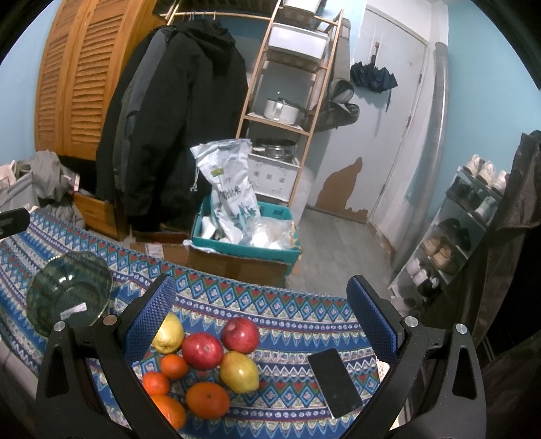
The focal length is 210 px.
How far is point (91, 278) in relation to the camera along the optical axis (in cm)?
34.5

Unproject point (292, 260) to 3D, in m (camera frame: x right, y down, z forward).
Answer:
(0.102, 0.137, 0.675)

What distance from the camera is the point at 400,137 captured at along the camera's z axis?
142.3 centimetres

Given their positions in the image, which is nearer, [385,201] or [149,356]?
[149,356]

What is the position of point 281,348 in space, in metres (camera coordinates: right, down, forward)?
(0.040, 0.265, 0.365)

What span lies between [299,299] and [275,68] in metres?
1.054

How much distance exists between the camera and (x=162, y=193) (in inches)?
28.76

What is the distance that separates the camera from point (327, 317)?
43.8 centimetres

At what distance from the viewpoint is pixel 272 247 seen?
2.211 ft

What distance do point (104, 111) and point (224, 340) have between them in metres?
0.888

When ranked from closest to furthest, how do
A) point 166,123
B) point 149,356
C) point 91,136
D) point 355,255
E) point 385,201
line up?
point 149,356 < point 166,123 < point 91,136 < point 355,255 < point 385,201

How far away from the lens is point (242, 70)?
0.827 meters

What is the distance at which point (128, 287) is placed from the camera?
347 millimetres

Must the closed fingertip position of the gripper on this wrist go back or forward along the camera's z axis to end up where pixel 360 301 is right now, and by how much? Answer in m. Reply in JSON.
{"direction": "back", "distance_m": 0.041}

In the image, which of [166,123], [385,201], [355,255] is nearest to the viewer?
[166,123]

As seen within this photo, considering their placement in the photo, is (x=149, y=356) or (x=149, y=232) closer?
(x=149, y=356)

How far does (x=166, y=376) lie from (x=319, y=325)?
34.0 cm

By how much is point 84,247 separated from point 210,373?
0.441 m

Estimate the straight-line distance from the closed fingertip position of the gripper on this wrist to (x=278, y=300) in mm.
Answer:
353

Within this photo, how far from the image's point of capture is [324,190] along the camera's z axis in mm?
1738

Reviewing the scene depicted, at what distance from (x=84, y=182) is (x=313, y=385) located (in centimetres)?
131.0

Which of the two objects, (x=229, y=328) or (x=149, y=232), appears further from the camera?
(x=149, y=232)

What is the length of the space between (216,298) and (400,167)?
1802mm

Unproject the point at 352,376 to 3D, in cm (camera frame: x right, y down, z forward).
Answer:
(18.8, 32.7, 30.8)

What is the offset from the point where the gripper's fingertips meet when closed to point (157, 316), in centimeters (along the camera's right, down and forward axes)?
(-5.1, 1.0, -4.6)

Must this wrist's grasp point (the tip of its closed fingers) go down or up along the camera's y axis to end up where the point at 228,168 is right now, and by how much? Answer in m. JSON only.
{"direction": "up", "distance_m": 0.205}

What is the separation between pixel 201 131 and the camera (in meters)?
0.638
